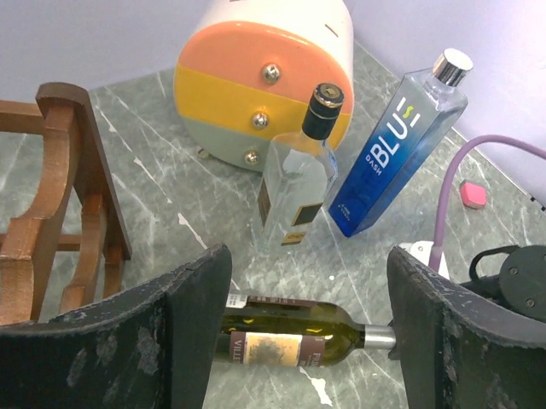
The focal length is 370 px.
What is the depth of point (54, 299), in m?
0.420
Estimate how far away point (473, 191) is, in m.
0.707
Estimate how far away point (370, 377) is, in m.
0.479
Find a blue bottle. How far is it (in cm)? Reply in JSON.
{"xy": [428, 104], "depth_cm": 37.6}
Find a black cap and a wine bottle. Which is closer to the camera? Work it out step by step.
Black cap: at (328, 95), depth ≈ 32.1 cm
Wine bottle: at (280, 331), depth ≈ 37.6 cm
Depths: 32.1 < 37.6
Closer: black cap
